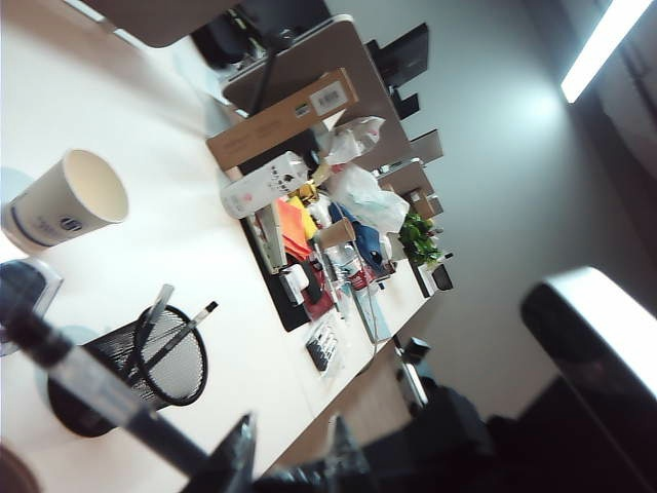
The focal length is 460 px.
- TCP approach distance the paper cup near x=78, y=197: 298 mm
- fingertip distance (the pen container near x=169, y=382): 370 mm
- the paper cup near x=78, y=197 side relative to gripper (left/right): left
